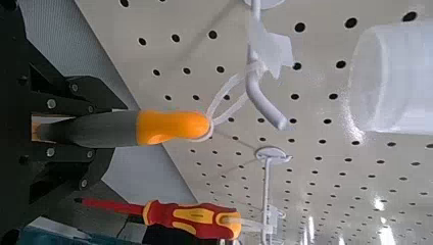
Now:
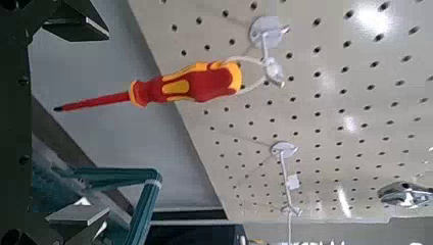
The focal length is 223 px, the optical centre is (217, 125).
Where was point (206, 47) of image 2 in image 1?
[214, 150]
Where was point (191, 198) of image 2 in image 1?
hidden
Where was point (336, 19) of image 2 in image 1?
[336, 160]
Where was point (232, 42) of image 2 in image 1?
[238, 152]
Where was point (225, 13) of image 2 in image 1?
[235, 137]
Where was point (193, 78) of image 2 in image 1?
[200, 228]
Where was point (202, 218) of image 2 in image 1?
hidden
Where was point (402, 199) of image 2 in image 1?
out of view
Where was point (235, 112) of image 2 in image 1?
[234, 188]
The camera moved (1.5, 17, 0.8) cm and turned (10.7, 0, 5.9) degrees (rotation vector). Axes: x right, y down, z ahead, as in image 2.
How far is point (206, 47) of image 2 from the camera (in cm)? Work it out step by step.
Same point in image 1: (214, 150)
Lens distortion: small
Without the rotation = (214, 150) rotated by (-10.7, 0, -5.9) degrees = (219, 194)
Disparity in y = 194 - 47 = 147 px
Pixels from centre = 194 - 125 = 69 px
Depth = (focal length · move down - pixels from centre · move ahead) / disparity = (223 · 17 - 69 · 0.8) / 147 = (3791 - 55.2) / 147 = 3735.8 / 147 = 25.4 cm
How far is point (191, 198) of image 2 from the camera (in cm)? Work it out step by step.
Same point in image 1: hidden, so can't triangulate
Depth by eye ≈ 51.0 cm
